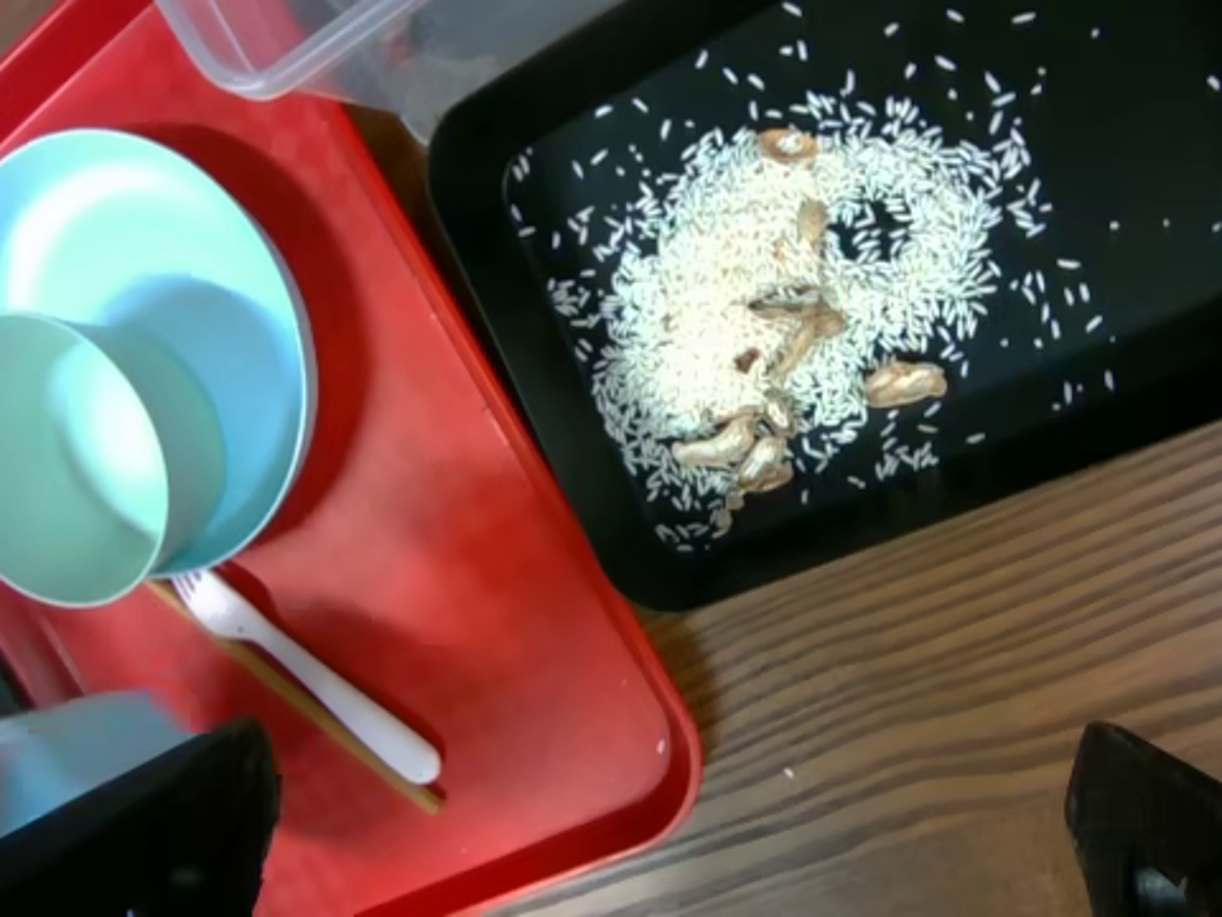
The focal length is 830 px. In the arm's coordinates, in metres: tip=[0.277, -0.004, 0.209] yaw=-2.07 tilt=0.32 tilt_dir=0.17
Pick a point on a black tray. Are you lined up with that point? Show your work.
Black tray: at (1215, 345)
Where the gripper would land: (792, 447)
Gap right in the picture ≈ 0.136 m
Gap up in the picture ≈ 0.039 m
Picture right, in the arm's axes = (cos(yaw), sin(yaw)) = (cos(-2.07), sin(-2.07)) = (-0.479, -0.878)
Picture up, in the arm's axes = (-sin(yaw), cos(yaw)) = (0.878, -0.479)
Move = gap right × picture right + gap up × picture up = 0.136 × (-0.479, -0.878) + 0.039 × (0.878, -0.479) = (-0.031, -0.138) m
New position = tip + move = (0.277, -0.004) + (-0.031, -0.138) = (0.246, -0.142) m
Length of the move = √((-0.031)² + (-0.138)²) = 0.141 m
Lined up (within 0.02 m)? 0.141 ≥ 0.02, so no
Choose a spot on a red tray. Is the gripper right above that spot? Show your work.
Red tray: at (421, 571)
Where the gripper would land: (792, 447)
Gap right in the picture ≈ -0.155 m
Gap up in the picture ≈ -0.061 m
Picture right, in the arm's axes = (cos(yaw), sin(yaw)) = (cos(-2.07), sin(-2.07)) = (-0.479, -0.878)
Picture up, in the arm's axes = (-sin(yaw), cos(yaw)) = (0.878, -0.479)
Move = gap right × picture right + gap up × picture up = -0.155 × (-0.479, -0.878) + (-0.061) × (0.878, -0.479) = (0.021, 0.165) m
New position = tip + move = (0.277, -0.004) + (0.021, 0.165) = (0.298, 0.161) m
Length of the move = √(0.021² + 0.165²) = 0.166 m
Lined up (within 0.02 m)? 0.166 ≥ 0.02, so no
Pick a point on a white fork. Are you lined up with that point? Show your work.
White fork: at (217, 607)
Where the gripper would land: (792, 447)
Gap right in the picture ≈ -0.253 m
Gap up in the picture ≈ -0.082 m
Picture right, in the arm's axes = (cos(yaw), sin(yaw)) = (cos(-2.07), sin(-2.07)) = (-0.479, -0.878)
Picture up, in the arm's axes = (-sin(yaw), cos(yaw)) = (0.878, -0.479)
Move = gap right × picture right + gap up × picture up = -0.253 × (-0.479, -0.878) + (-0.082) × (0.878, -0.479) = (0.049, 0.261) m
New position = tip + move = (0.277, -0.004) + (0.049, 0.261) = (0.326, 0.257) m
Length of the move = √(0.049² + 0.261²) = 0.266 m
Lined up (within 0.02 m)? 0.266 ≥ 0.02, so no
